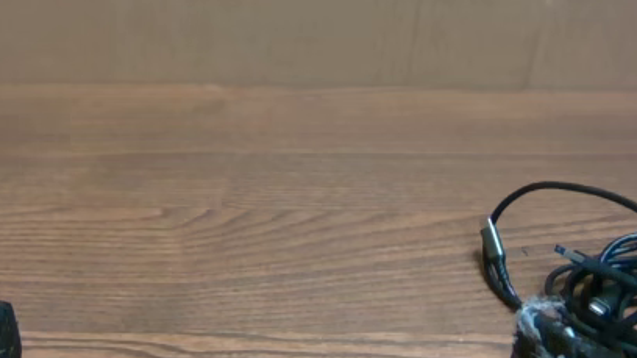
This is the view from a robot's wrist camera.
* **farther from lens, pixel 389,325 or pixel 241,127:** pixel 241,127
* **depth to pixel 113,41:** 22.6 inches
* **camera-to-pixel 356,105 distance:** 22.6 inches
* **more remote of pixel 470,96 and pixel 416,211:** pixel 470,96
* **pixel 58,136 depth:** 19.0 inches
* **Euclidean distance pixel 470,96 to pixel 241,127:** 11.0 inches
